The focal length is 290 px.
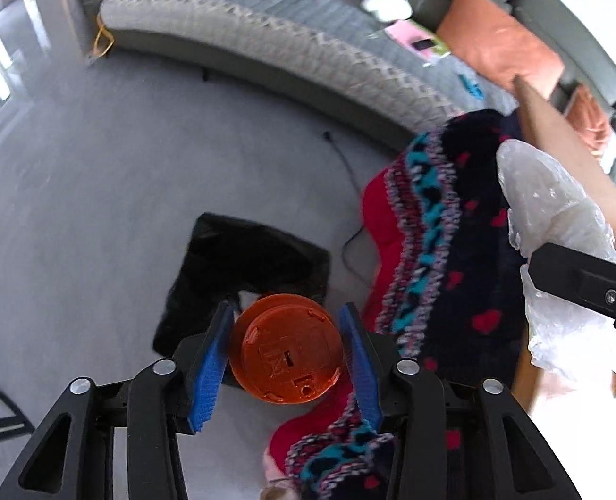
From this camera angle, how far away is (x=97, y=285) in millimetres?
714

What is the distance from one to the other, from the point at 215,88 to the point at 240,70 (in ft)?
0.769

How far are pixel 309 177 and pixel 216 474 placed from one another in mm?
993

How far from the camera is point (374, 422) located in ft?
0.214

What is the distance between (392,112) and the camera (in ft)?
2.481

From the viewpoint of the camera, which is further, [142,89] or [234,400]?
[142,89]

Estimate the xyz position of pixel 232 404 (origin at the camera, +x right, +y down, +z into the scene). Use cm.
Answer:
(-19.9, 42.2, 69.7)

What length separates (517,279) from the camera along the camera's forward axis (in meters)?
0.283

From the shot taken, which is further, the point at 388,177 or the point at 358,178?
the point at 358,178

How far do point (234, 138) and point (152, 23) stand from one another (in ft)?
1.882

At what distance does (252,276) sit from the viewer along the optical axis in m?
0.752

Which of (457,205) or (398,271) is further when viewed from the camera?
(398,271)

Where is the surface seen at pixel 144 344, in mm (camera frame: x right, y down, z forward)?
(-455, 269, 699)

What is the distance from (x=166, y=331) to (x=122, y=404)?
0.564 metres

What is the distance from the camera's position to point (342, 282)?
88.3 centimetres

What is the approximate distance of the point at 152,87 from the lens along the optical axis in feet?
3.210

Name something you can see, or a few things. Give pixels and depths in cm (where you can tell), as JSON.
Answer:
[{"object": "bag", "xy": [556, 229]}, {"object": "round orange plastic lid", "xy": [285, 348], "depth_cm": 9.5}, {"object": "black-lined trash bin", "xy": [230, 268], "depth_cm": 71.4}, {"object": "black cable", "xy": [355, 182]}, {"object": "grey sofa", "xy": [287, 36], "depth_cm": 65.9}]

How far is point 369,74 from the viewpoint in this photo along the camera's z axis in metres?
0.681
